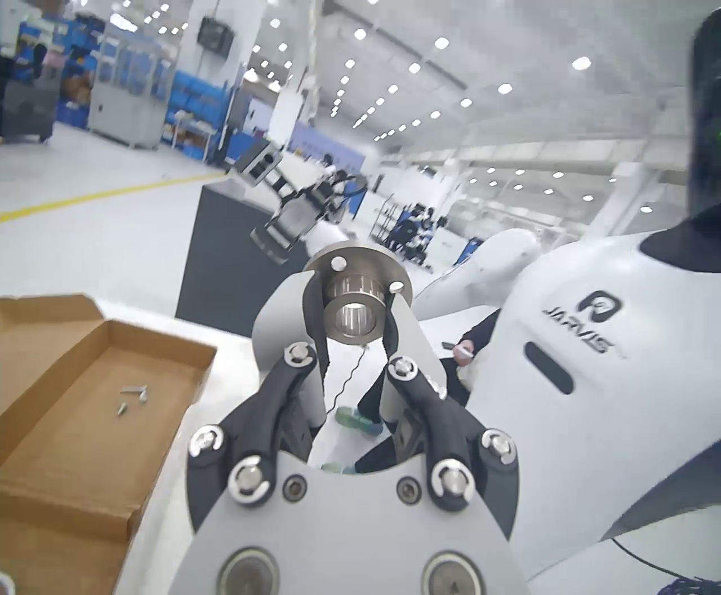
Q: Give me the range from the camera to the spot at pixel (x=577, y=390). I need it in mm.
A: Depth: 241 millimetres.
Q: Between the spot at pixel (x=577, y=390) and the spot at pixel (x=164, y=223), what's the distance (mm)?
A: Somewhere around 3554 millimetres.
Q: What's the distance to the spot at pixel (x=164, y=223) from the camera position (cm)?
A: That's 284.0 centimetres.
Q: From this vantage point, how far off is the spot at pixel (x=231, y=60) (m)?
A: Looks like 4.740 metres.
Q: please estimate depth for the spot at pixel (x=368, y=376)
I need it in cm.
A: It's 208.0 centimetres away.
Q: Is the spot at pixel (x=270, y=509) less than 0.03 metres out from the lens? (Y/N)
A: N.
